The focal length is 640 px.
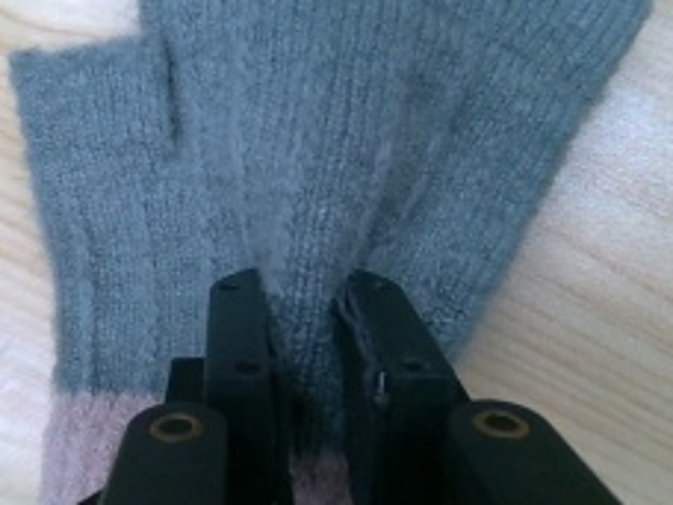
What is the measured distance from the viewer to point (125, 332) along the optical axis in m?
0.103

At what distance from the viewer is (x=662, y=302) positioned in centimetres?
13.5

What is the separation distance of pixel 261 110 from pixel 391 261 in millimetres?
29

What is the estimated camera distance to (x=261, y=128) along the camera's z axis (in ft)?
0.307

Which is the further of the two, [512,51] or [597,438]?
[597,438]

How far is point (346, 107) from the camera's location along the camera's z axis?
9.3 centimetres

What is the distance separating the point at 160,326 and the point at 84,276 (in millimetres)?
16

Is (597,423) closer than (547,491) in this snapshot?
No

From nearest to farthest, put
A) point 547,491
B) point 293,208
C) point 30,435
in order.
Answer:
1. point 547,491
2. point 293,208
3. point 30,435

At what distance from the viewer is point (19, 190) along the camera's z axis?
0.132 meters

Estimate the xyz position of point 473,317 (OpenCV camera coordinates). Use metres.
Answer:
(0.023, 0.011, 0.115)

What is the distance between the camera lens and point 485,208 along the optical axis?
10.0 cm

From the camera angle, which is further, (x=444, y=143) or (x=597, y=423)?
(x=597, y=423)

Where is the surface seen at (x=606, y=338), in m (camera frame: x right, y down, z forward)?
(0.053, 0.017, 0.135)

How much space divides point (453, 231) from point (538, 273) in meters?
0.043

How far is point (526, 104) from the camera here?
0.329 feet

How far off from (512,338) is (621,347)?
21mm

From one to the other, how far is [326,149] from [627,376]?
0.270ft

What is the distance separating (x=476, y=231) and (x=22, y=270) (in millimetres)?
94

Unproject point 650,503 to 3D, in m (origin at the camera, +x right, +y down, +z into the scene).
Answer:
(0.061, 0.050, 0.134)

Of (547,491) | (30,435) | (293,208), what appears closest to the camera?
(547,491)

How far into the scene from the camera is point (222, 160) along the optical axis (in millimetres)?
97

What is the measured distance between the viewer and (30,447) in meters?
0.129
